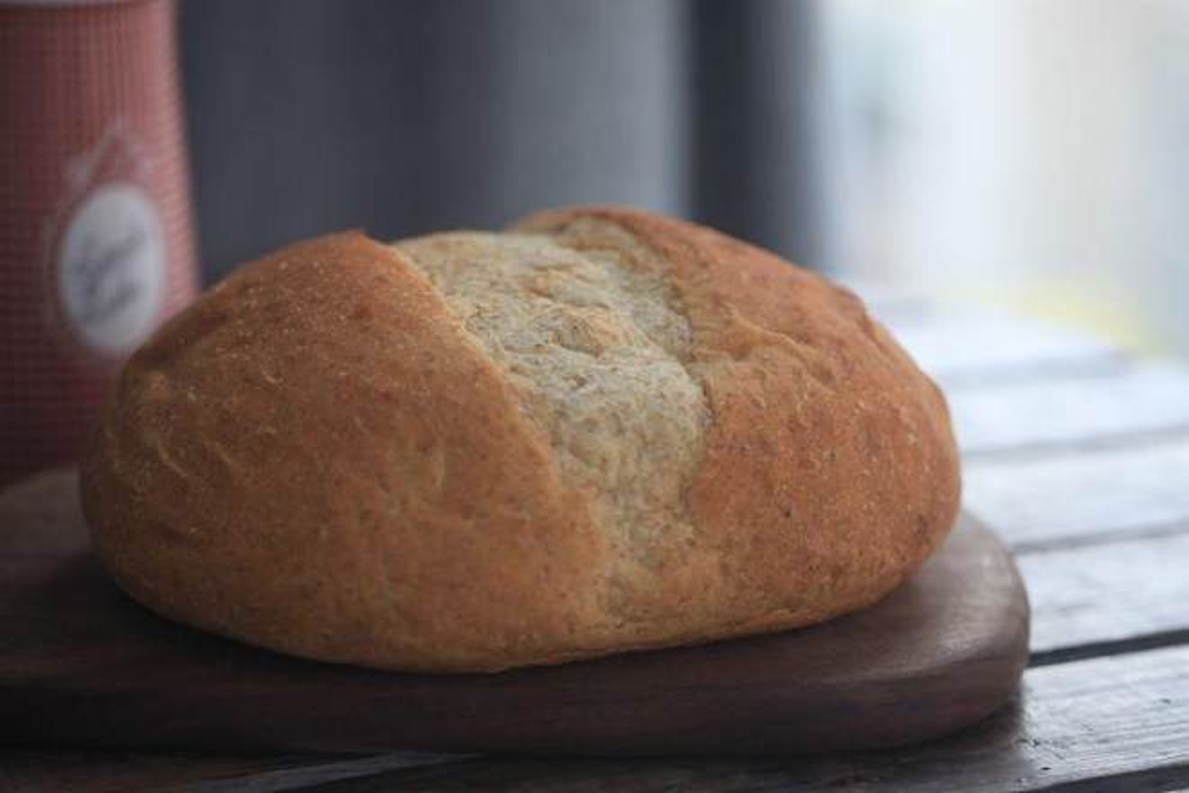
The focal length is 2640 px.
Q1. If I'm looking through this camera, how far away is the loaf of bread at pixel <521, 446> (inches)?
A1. 26.1 inches

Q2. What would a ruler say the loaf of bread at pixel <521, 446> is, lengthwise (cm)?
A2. 22.0 centimeters

